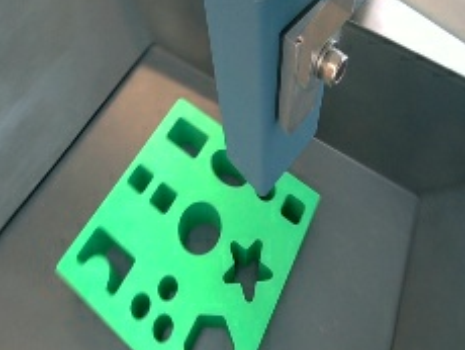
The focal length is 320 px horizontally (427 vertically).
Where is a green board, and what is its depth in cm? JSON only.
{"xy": [182, 259], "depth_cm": 36.6}
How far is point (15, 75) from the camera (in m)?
0.444
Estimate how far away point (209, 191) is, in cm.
40.5
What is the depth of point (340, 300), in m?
0.399
